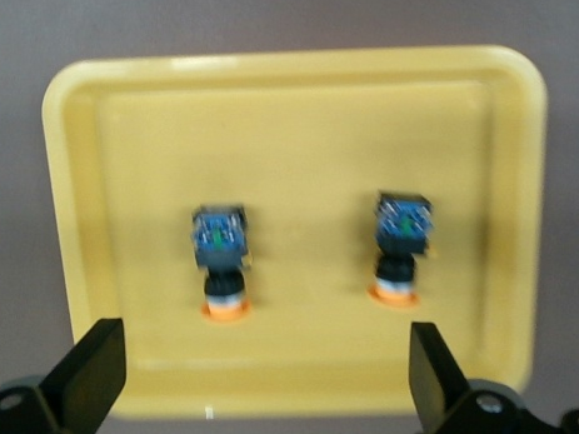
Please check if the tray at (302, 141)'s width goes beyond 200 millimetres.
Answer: yes
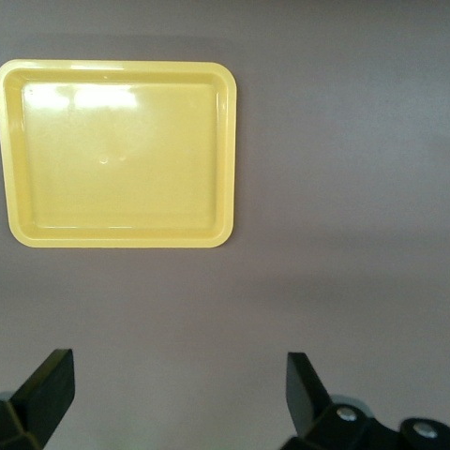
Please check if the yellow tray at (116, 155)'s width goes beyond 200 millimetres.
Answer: yes
